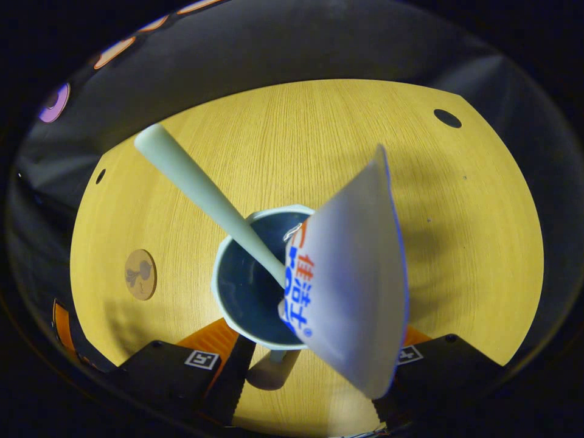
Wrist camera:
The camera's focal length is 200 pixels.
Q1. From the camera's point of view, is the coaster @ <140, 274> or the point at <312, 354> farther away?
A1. coaster @ <140, 274>

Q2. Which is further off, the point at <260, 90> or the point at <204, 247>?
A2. point at <260, 90>

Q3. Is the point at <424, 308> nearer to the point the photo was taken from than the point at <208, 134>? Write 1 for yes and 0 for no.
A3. 1

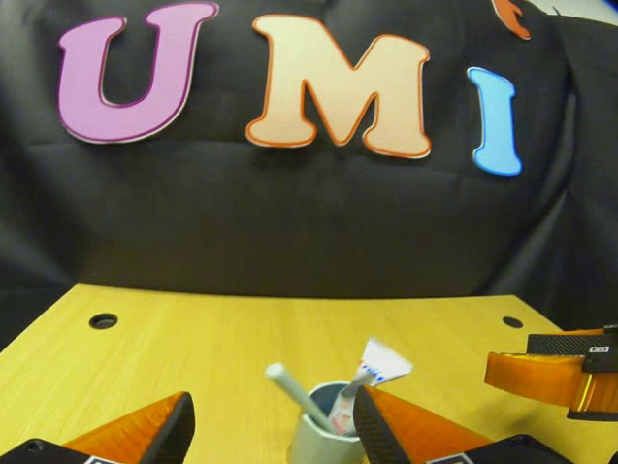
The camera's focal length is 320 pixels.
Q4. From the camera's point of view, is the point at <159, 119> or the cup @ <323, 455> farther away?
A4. point at <159, 119>

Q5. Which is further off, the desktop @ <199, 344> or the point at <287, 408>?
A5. desktop @ <199, 344>

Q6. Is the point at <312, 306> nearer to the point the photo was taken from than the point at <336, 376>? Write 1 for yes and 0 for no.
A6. 0

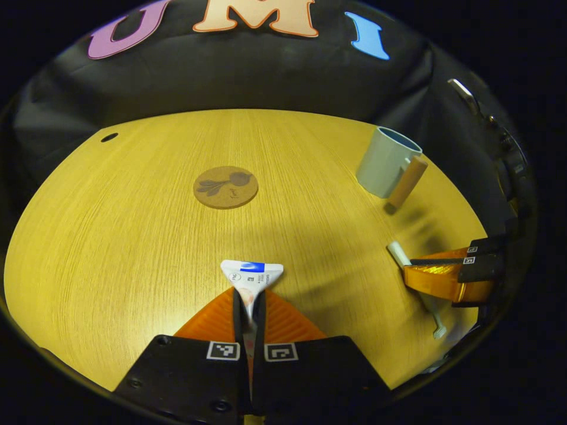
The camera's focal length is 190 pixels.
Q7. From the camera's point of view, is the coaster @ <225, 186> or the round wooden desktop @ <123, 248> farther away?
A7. coaster

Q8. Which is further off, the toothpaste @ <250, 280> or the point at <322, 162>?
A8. point at <322, 162>

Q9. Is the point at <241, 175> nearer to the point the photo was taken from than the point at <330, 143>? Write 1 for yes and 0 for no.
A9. 1

